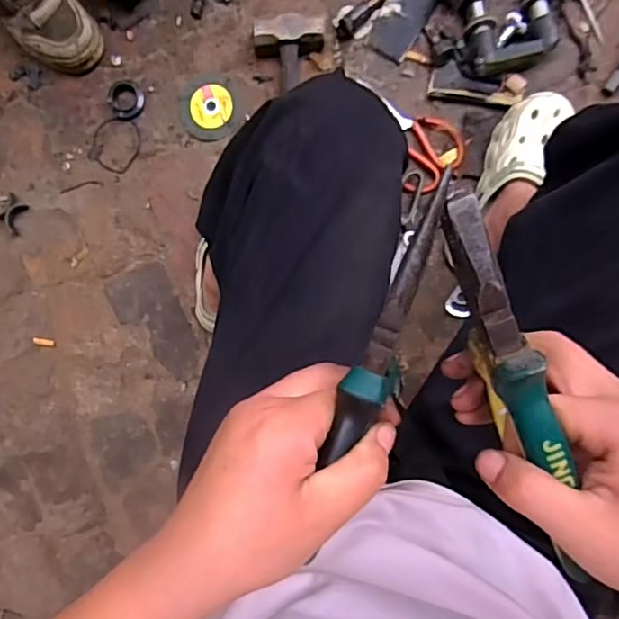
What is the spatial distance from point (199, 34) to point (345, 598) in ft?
2.83

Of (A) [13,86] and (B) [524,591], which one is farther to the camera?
(A) [13,86]

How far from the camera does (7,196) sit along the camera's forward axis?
0.90m

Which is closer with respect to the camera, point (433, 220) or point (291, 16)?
point (433, 220)

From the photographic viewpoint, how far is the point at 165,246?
91.0cm

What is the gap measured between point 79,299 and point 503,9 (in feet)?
2.50

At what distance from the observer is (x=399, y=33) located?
910mm

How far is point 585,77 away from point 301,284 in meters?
0.69

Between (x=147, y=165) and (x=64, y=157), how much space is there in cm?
14.0

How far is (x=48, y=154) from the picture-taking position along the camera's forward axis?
91.7cm

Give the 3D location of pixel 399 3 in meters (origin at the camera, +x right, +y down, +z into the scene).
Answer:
(0.121, -0.433, 0.902)

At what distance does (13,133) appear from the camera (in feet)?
3.00

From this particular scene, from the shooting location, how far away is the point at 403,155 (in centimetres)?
48.3

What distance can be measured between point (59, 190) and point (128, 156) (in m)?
0.13

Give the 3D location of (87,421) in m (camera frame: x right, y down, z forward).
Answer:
(-0.378, 0.191, 0.895)

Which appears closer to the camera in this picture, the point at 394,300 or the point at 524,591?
the point at 394,300

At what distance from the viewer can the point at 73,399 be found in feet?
2.96

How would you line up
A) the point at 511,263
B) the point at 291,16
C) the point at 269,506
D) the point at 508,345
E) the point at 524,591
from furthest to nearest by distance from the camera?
the point at 291,16
the point at 511,263
the point at 524,591
the point at 508,345
the point at 269,506

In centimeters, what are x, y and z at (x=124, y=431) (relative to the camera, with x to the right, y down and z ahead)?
(-31.4, 20.7, 89.4)

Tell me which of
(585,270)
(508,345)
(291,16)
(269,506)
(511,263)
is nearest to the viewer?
(269,506)

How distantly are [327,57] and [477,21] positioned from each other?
0.21 metres

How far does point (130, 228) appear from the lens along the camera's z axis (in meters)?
0.91

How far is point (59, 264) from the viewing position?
0.91 m
